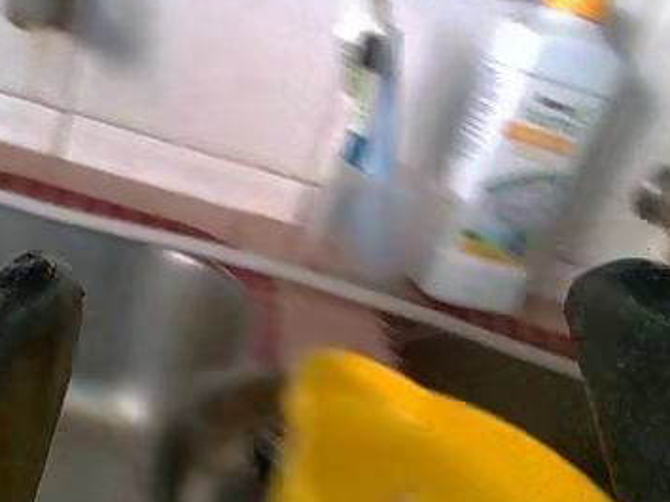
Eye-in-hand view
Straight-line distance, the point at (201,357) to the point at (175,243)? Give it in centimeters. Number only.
7.3
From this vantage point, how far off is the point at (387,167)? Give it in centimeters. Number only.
46.2
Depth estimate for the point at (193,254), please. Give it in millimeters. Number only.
475
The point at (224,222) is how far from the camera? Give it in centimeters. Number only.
53.2
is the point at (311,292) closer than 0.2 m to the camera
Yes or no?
no
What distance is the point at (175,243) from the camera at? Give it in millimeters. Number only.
477
